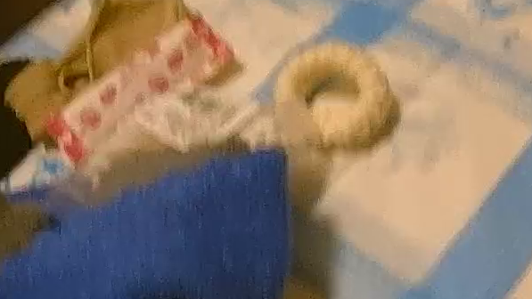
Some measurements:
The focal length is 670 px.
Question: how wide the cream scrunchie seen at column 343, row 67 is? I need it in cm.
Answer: 4.9 centimeters

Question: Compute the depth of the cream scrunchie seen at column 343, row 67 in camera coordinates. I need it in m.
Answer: 0.262 meters

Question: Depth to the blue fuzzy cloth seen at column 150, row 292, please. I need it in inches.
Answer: 7.5 inches

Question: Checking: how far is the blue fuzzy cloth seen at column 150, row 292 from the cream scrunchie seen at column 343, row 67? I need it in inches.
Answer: 5.1 inches

